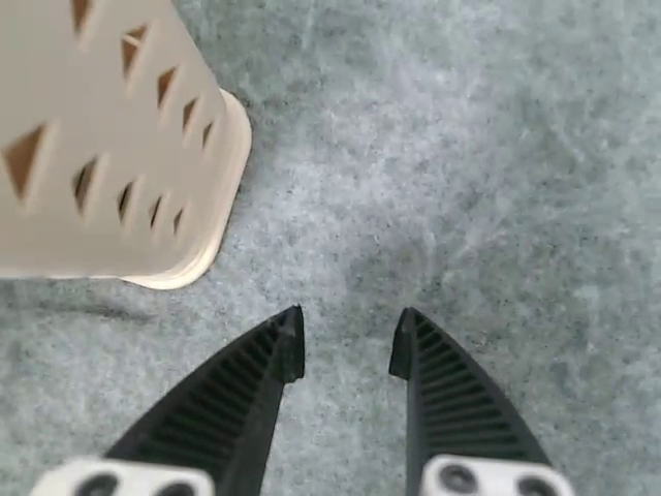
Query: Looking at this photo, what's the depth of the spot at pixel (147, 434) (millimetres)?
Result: 83 millimetres
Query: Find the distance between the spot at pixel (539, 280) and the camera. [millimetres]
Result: 150 millimetres
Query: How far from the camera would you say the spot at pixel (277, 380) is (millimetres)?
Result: 109 millimetres
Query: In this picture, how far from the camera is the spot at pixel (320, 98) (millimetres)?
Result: 162 millimetres
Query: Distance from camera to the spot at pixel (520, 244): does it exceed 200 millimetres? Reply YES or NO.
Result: NO
